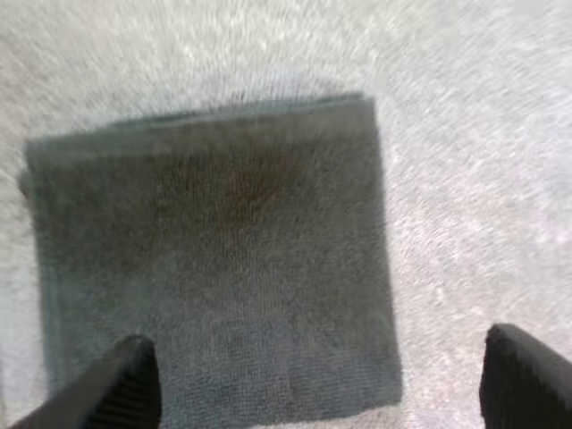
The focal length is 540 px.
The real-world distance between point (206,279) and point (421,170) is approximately 11.0cm.
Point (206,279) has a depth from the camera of 23.9cm.
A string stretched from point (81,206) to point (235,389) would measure 10.6cm.
